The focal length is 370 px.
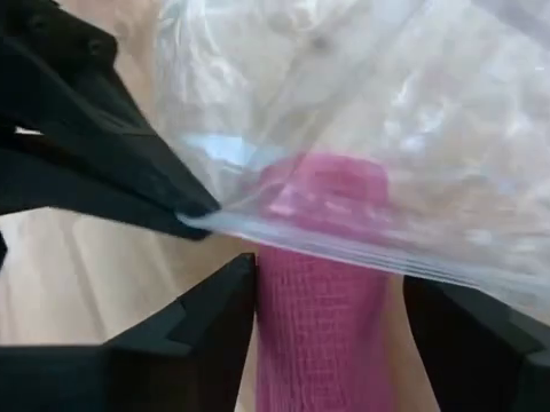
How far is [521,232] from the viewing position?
112 millimetres

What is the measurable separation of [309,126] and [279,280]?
0.080 m

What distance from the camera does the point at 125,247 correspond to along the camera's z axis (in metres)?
0.199

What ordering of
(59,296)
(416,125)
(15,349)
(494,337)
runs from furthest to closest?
(59,296) → (416,125) → (494,337) → (15,349)

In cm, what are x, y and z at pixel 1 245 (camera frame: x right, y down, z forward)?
(-11.4, 1.7, 16.2)

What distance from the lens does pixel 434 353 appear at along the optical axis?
0.278 feet

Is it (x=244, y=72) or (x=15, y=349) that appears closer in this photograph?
(x=15, y=349)

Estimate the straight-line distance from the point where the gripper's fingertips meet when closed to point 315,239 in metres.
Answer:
0.011

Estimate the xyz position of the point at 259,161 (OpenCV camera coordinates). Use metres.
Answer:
(-0.007, -0.020, 0.170)

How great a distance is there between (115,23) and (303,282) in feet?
0.790

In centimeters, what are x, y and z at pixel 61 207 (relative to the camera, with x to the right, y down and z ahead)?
(-6.1, 0.1, 11.1)

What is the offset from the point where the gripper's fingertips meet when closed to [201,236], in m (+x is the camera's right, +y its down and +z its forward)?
(-0.039, -0.010, 0.005)

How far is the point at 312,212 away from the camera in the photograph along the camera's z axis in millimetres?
119

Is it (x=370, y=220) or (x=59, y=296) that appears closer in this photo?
(x=370, y=220)

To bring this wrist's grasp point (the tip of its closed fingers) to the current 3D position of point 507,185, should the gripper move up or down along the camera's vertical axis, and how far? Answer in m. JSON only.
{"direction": "up", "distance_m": 0.026}

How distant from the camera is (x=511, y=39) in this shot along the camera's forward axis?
0.127 meters

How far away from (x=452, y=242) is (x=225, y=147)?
0.111 meters

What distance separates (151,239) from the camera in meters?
0.191

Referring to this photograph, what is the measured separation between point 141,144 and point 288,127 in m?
0.073

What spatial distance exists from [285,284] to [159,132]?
0.137 meters

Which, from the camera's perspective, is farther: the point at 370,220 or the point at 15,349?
the point at 370,220

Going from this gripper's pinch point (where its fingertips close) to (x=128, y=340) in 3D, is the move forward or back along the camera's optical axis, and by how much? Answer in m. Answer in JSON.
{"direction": "back", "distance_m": 0.048}

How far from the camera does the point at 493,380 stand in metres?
0.064

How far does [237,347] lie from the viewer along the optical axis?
8.4cm

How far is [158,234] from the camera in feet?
0.621

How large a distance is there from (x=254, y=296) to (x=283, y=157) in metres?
0.074

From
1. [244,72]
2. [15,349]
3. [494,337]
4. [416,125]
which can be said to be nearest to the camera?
[15,349]
